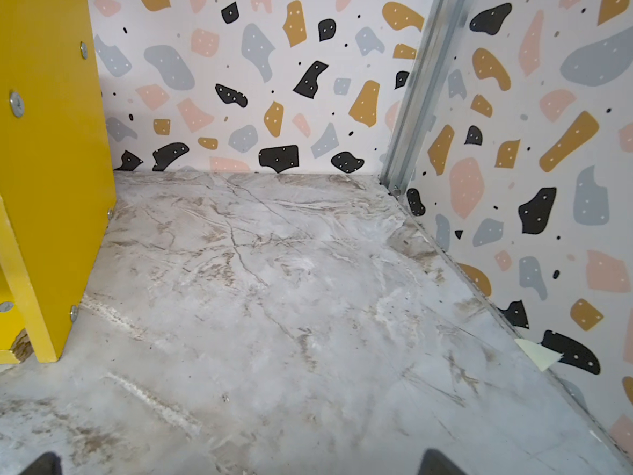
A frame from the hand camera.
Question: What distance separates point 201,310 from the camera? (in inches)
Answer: Approximately 10.1 in

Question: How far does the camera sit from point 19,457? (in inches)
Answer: Approximately 5.9 in

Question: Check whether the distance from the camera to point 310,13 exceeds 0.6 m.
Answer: No

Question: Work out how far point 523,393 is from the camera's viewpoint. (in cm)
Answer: Approximately 26.6 cm

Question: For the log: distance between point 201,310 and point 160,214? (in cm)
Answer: Approximately 13.7 cm

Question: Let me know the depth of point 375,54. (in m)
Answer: Approximately 0.478 m

